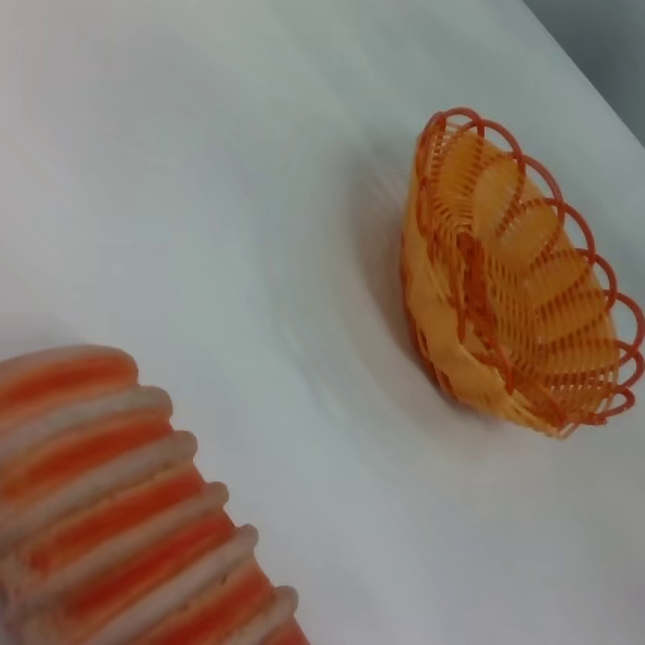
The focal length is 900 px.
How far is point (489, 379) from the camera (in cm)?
37.6
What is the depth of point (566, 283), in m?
0.464
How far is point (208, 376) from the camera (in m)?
0.333
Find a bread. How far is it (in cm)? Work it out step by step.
Position in the image: (107, 541)
Opposite edges: (2, 596), (199, 473)
Apparent size = √((199 − 2)² + (596 − 473)²) = 232 px
True size ≈ 6.1 cm
Distance = focal length × true size ÷ apparent size = 900 × 6.1 ÷ 232 = 23.7 cm
